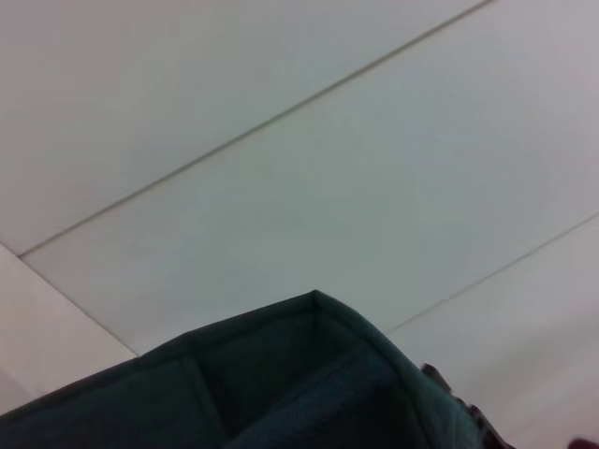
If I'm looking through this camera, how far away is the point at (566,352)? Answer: approximately 101.6 cm
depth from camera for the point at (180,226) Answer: approximately 45.2 cm
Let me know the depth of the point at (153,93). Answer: approximately 36.8 cm
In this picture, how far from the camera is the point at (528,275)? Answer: approximately 75.2 cm
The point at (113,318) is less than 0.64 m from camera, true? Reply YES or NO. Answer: YES
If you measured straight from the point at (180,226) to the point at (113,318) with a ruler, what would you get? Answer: approximately 11.1 cm
